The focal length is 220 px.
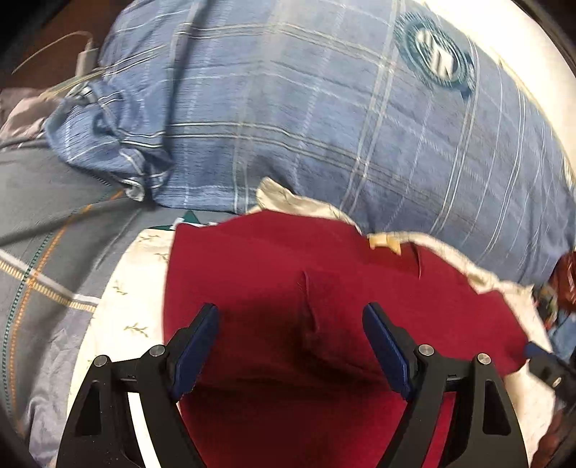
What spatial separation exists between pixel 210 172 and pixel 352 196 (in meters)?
0.184

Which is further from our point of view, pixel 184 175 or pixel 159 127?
pixel 184 175

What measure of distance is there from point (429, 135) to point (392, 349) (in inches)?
11.36

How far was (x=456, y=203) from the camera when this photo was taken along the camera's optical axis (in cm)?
26.5

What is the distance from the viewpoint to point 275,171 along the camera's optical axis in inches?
9.85

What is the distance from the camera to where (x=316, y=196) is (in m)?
0.268

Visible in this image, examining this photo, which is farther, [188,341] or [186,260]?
[186,260]

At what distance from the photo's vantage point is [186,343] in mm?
75

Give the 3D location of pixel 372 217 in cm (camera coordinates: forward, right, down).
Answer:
(28.4, 10.9, -3.7)

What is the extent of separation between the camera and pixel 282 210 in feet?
0.874

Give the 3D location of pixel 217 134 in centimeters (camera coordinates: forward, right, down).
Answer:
(23.1, -8.9, -13.2)

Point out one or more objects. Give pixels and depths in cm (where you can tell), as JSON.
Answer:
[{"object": "white cloth", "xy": [133, 288], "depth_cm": 16.0}, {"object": "red garment", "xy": [274, 266]}]

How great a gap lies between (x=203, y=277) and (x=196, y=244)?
0.037m

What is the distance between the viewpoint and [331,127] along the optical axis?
0.231m

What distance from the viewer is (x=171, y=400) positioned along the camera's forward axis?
0.163 feet

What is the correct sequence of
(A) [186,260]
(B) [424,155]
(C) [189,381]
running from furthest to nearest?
(B) [424,155] → (A) [186,260] → (C) [189,381]

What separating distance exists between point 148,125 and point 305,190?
0.717ft

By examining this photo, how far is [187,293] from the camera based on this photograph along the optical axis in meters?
0.140
